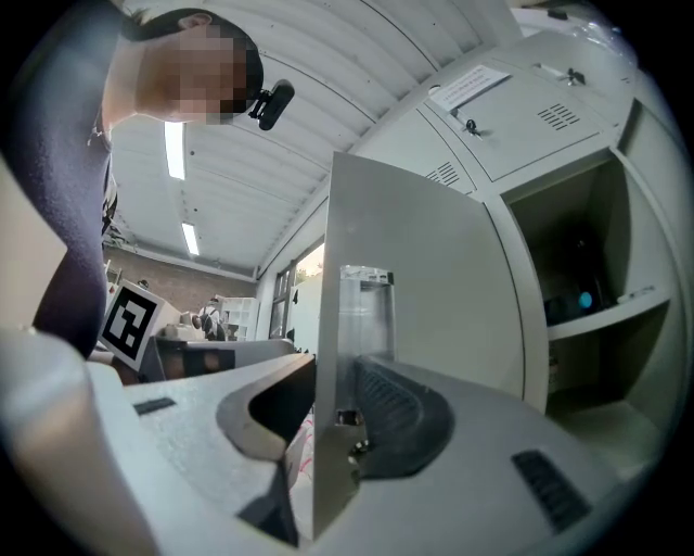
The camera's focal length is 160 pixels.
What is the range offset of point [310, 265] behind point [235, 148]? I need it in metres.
1.32 m
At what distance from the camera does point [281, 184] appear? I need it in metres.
1.84 m
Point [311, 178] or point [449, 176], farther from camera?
point [311, 178]
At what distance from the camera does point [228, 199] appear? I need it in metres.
1.98 m
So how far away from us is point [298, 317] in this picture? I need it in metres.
2.48 m
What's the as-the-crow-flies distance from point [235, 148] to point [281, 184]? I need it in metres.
0.68 m
